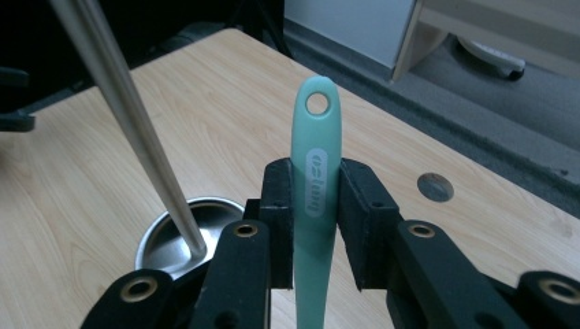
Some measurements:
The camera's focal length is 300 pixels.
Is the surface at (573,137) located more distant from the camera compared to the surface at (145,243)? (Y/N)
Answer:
Y
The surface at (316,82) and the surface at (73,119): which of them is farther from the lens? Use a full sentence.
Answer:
Comparing the surface at (73,119) and the surface at (316,82), the more distant object is the surface at (73,119).
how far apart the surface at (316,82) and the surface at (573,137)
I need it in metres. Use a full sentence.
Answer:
The distance of the surface at (316,82) from the surface at (573,137) is about 1.859 m.
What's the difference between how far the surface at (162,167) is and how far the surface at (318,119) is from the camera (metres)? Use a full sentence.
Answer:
The offset in depth of the surface at (162,167) relative to the surface at (318,119) is 0.127 m.
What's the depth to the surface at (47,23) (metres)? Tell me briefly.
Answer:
The depth of the surface at (47,23) is 1.196 m.
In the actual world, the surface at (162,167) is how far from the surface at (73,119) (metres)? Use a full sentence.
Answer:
Taking depth into account, the surface at (162,167) and the surface at (73,119) are 0.378 m apart.
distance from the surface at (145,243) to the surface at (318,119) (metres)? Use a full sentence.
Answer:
Between the surface at (145,243) and the surface at (318,119), the distance is 0.317 m.
